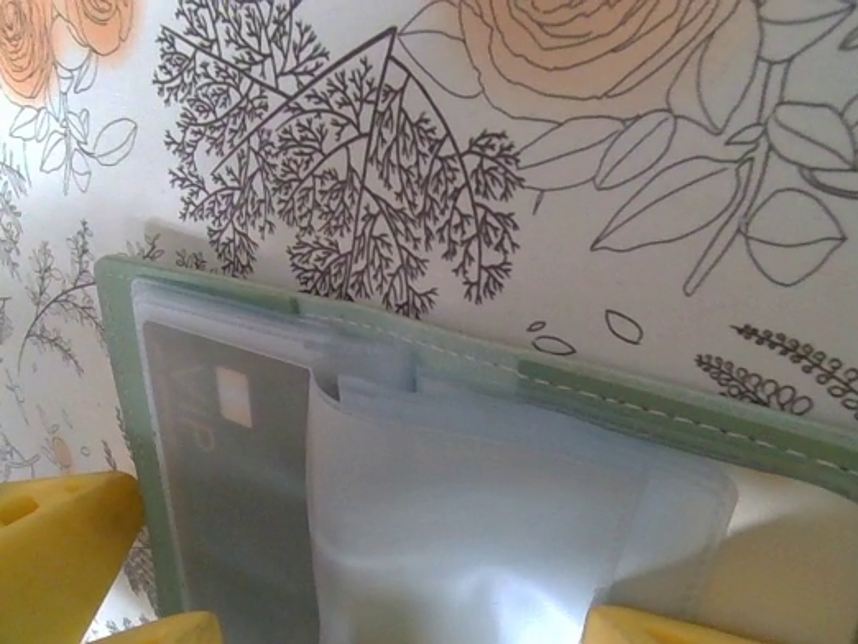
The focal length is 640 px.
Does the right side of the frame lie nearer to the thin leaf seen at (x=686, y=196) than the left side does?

Yes

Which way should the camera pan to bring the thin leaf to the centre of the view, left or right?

Right

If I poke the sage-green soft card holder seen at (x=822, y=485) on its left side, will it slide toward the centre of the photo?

No

